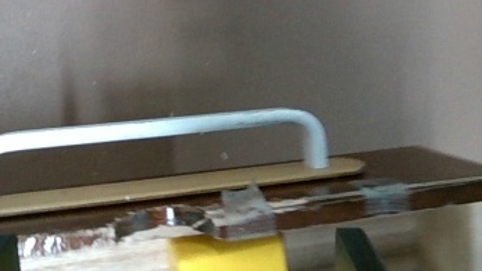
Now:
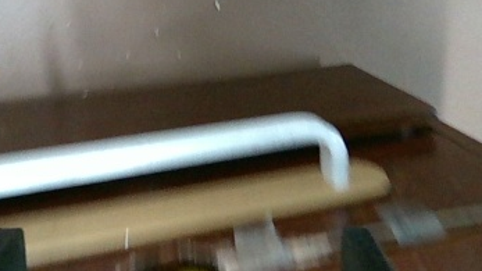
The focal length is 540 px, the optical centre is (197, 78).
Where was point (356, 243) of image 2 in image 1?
on the gripper
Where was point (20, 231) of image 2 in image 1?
on the gripper
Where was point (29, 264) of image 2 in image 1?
on the gripper
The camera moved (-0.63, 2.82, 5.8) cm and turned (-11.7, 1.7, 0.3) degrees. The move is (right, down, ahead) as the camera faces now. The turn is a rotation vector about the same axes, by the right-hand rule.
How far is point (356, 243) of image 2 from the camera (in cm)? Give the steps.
Match in image 1: it moves with the camera, so can't triangulate
Estimated depth ≈ 13.9 cm
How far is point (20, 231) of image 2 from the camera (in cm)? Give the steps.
Match in image 1: it moves with the camera, so can't triangulate
Estimated depth ≈ 14.9 cm
